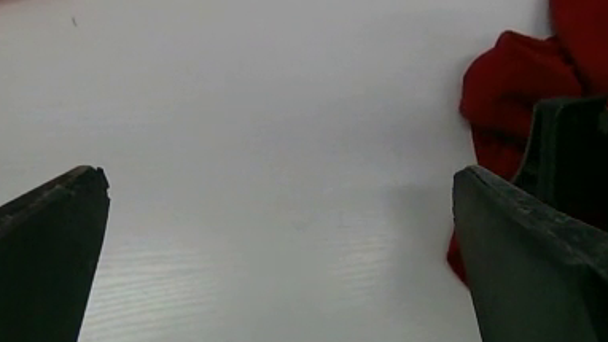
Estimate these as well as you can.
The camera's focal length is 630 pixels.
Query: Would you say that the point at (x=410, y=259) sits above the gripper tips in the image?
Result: No.
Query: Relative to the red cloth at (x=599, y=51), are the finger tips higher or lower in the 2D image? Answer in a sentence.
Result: The finger tips are lower in the 2D image.
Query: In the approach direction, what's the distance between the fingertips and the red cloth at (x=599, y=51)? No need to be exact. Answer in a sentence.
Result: The gripper's remaining advance to be level with the red cloth at (x=599, y=51) is 21 centimeters.
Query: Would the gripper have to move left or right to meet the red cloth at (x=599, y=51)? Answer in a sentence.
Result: To reach the red cloth at (x=599, y=51), the hand has to go right.
